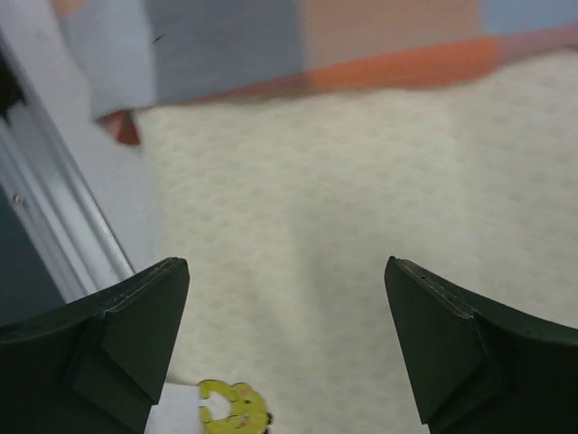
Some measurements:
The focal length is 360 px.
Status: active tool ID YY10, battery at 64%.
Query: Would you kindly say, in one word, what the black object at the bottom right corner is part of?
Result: Gripper
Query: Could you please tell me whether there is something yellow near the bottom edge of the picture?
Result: Yes, there is.
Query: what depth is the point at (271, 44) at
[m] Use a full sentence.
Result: Relative to the camera, the point at (271, 44) sits at a depth of 0.222m.
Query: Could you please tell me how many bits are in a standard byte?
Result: Eight bits
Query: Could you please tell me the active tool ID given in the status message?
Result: YY10
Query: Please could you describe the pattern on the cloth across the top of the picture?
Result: Multicoloured checks or blocks
